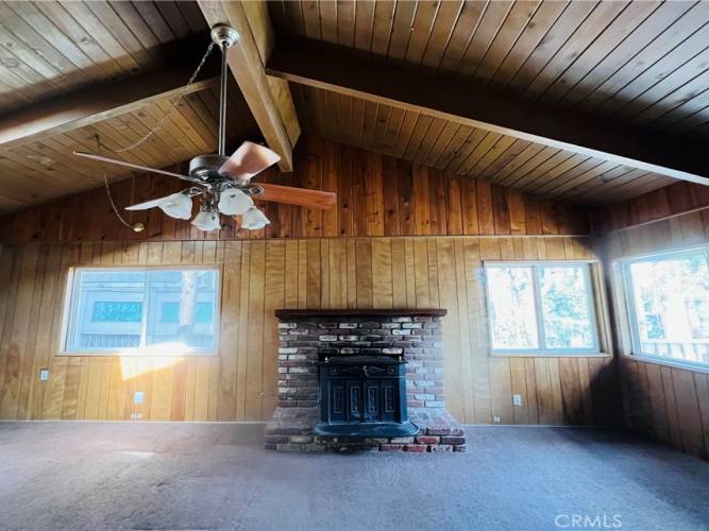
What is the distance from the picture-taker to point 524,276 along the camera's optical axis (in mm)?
4173

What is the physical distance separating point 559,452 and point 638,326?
1752 mm

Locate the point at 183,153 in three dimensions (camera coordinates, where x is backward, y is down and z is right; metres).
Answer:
(-3.93, -1.39, -2.15)

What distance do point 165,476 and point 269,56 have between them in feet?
11.3

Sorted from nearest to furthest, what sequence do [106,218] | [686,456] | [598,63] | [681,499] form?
[598,63], [681,499], [686,456], [106,218]

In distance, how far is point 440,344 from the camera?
3.77m

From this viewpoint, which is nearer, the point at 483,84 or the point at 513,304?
the point at 483,84

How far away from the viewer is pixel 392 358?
3495 millimetres

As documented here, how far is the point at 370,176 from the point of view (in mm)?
4177

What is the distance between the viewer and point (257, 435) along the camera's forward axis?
3425 millimetres

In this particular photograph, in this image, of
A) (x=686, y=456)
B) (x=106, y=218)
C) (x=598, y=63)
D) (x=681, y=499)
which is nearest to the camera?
(x=598, y=63)

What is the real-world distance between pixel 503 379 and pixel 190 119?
4.54 m

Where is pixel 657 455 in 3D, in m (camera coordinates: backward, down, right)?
(-3.22, 1.75, 2.77)

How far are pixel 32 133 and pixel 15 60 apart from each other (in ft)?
1.78

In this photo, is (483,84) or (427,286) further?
(427,286)

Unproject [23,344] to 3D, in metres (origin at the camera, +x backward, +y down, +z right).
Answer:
(-3.81, 1.00, -4.15)

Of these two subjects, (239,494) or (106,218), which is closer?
(239,494)

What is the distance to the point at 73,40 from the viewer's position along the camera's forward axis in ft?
6.93

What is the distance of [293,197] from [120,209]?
3036 mm

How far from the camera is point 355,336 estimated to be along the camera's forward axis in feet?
12.3

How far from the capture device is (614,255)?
157 inches

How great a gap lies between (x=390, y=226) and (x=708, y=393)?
3.27 metres

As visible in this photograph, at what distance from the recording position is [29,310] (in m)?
3.87
